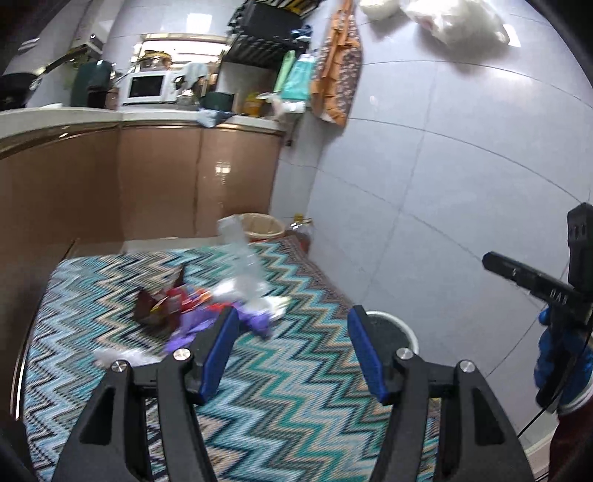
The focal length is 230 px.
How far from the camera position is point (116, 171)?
0.838 meters

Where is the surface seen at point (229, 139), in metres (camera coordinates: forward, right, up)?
(1.074, -0.339, 0.588)

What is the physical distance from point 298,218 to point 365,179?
0.443 meters

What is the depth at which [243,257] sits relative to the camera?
0.331m

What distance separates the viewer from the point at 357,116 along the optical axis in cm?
87.9

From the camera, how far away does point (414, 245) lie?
0.706 m

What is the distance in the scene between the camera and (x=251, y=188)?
1.289m

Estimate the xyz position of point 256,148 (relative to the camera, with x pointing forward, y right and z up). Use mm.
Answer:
(1165, -209, 566)

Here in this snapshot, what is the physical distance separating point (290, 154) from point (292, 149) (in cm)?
3.1

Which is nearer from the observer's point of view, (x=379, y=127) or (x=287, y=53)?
(x=379, y=127)

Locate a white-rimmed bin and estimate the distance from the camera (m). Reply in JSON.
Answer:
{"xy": [393, 330], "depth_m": 0.736}

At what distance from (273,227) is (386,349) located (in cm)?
119.8

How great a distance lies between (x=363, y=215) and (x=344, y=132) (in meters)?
0.426

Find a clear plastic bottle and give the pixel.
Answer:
(241,255)

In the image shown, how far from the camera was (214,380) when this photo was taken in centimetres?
7.4

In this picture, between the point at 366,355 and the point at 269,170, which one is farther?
the point at 269,170

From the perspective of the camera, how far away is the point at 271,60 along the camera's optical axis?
1.163 metres

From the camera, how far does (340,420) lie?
22.4 cm

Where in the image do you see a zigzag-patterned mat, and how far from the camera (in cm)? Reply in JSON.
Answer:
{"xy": [289, 400], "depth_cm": 24.2}

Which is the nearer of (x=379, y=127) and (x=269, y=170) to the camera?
(x=379, y=127)
